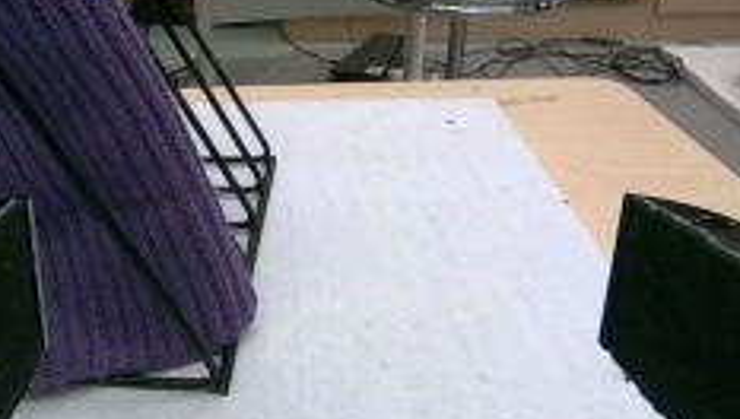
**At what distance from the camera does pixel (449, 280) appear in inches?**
About 10.7 in.

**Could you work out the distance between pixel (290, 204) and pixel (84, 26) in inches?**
About 6.2 in.

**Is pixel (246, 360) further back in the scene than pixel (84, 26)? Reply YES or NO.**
YES.

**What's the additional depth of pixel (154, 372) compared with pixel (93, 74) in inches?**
About 1.6 in.

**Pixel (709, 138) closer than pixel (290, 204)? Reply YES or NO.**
NO.

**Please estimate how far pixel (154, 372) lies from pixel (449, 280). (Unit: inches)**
About 4.6 in.

